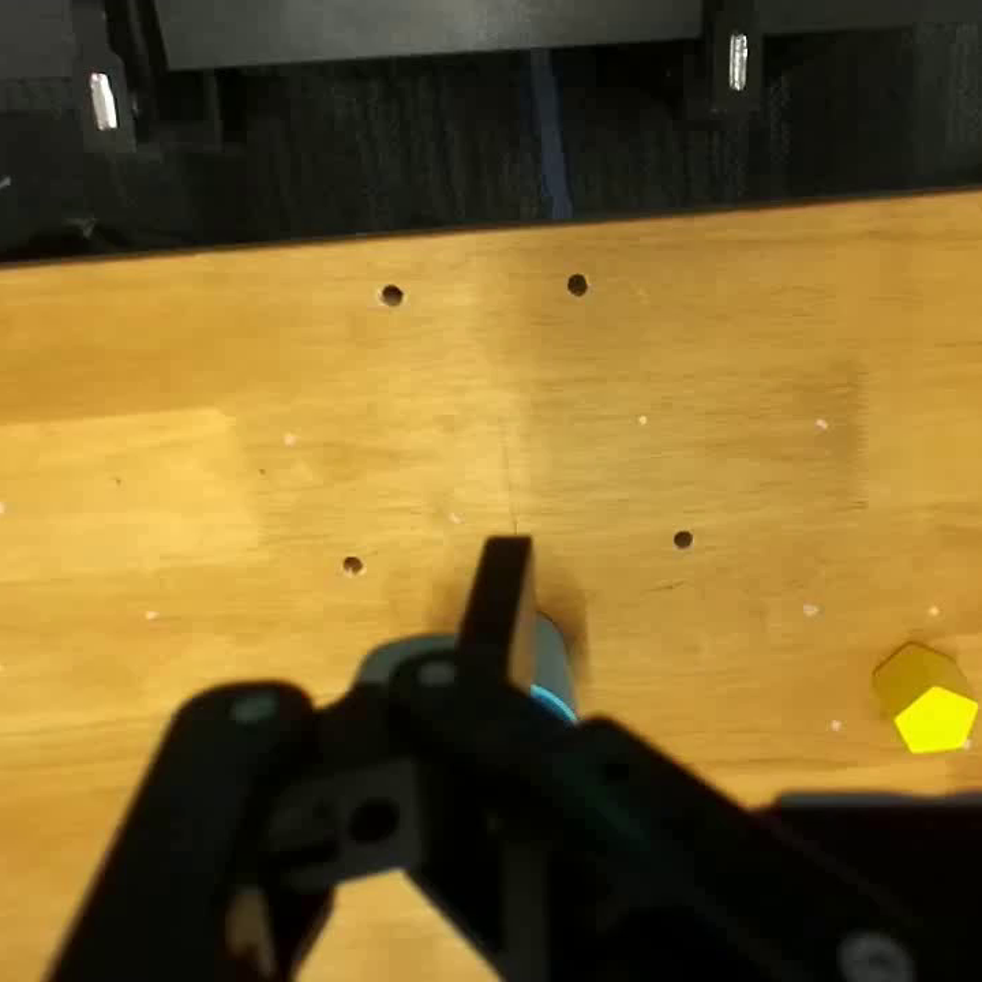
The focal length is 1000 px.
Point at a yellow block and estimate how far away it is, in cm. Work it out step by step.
Location: (929, 704)
Endpoints: (895, 652), (960, 746)
Apparent size = sqrt((960 - 895)^2 + (746 - 652)^2) = 114 px
Real size: about 5.7 cm
Distance = focal length * real size / apparent size = 1000 * 5.7 / 114 = 50.0 cm
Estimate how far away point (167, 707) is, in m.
0.516
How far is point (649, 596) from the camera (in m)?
0.503
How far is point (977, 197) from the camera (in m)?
0.442
